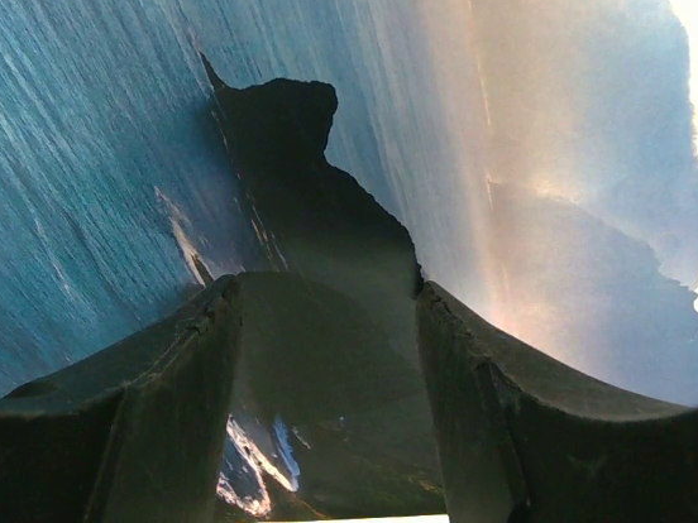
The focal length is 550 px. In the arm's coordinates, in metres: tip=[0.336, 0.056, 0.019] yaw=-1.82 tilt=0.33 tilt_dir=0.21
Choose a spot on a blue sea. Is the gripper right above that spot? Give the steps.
Blue sea: pixel (24, 185)
Going straight down, the gripper lands at: (329, 284)
Error right in the picture: about -0.085 m
Error up in the picture: about 0.023 m
Picture right, in the arm's axes = (cos(yaw), sin(yaw)) = (cos(-1.82), sin(-1.82)) = (-0.247, -0.969)
Picture up, in the arm's axes = (-sin(yaw), cos(yaw)) = (0.969, -0.247)
Move = error right * picture right + error up * picture up = -0.085 * (-0.247, -0.969) + 0.023 * (0.969, -0.247) = (0.043, 0.077) m
Target = tip + move = (0.336, 0.056) + (0.043, 0.077) = (0.379, 0.133) m
Length of the move = sqrt(0.043^2 + 0.077^2) = 0.088 m
Lined up (within 0.02 m)? 0.088 >= 0.02, so no
